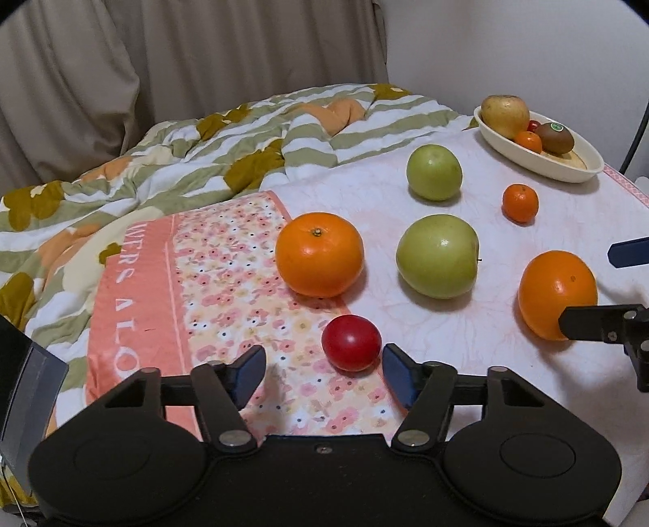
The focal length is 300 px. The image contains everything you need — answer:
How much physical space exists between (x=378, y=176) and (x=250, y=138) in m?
0.64

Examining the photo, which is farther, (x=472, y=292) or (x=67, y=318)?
(x=67, y=318)

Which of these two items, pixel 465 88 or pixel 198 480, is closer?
pixel 198 480

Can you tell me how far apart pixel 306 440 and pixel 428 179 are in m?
0.23

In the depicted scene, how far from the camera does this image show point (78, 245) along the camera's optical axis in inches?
21.26

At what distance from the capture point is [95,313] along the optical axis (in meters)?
0.20

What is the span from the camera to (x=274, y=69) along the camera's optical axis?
3.652ft

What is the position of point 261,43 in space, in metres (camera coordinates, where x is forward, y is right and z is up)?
(0.977, -0.274, 1.024)

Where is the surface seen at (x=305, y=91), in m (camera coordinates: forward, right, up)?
(1.096, -0.082, 0.806)

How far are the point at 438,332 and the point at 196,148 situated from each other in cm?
94.9

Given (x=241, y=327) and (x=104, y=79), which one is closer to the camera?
(x=241, y=327)

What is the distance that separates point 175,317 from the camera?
205mm

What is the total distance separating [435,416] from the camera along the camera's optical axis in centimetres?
7.1

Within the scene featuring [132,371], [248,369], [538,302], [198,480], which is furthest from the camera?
[132,371]

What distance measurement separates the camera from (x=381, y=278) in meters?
0.21

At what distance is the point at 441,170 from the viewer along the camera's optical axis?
0.762 ft

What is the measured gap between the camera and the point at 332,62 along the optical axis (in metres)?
1.21

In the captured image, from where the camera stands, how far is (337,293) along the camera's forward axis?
7.60 inches

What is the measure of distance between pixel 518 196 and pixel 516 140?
14.9 cm

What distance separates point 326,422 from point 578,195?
367 millimetres

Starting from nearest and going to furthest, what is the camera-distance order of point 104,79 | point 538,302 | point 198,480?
point 198,480 < point 538,302 < point 104,79

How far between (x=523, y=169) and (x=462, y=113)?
91.4cm

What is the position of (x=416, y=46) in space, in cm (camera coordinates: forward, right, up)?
(94.5, 38.4, 99.4)
